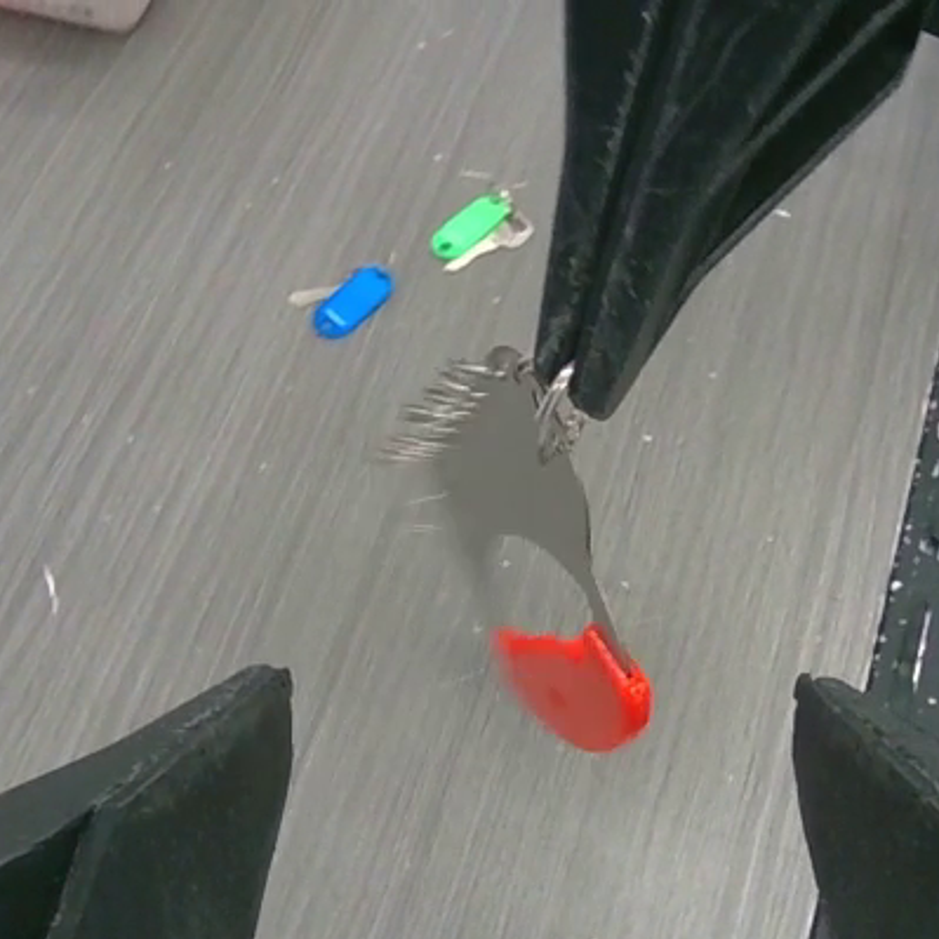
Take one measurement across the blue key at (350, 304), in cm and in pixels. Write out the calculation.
True size ≈ 4.9 cm
Edges: (318, 333), (387, 272)
Size in the image = √((387 - 318)² + (333 - 272)²) = 92 px
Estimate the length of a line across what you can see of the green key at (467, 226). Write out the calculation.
True size ≈ 5.1 cm
Edges: (434, 252), (507, 197)
Size in the image = √((507 - 434)² + (252 - 197)²) = 91 px
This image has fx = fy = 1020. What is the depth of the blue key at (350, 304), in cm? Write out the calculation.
Distance = focal length · true size / size in the image = 1020 · 4.9 / 92 = 54.3 cm
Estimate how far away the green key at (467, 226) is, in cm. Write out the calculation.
Distance = focal length · true size / size in the image = 1020 · 5.1 / 91 = 57.2 cm
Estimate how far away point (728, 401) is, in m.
0.51
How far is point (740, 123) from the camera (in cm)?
12.8
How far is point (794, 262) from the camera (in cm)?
53.8
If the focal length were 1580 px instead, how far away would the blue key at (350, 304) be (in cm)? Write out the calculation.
Distance = focal length · true size / size in the image = 1580 · 4.9 / 92 = 84.2 cm
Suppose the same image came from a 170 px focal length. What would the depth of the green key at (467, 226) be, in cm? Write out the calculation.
Distance = focal length · true size / size in the image = 170 · 5.1 / 91 = 9.5 cm
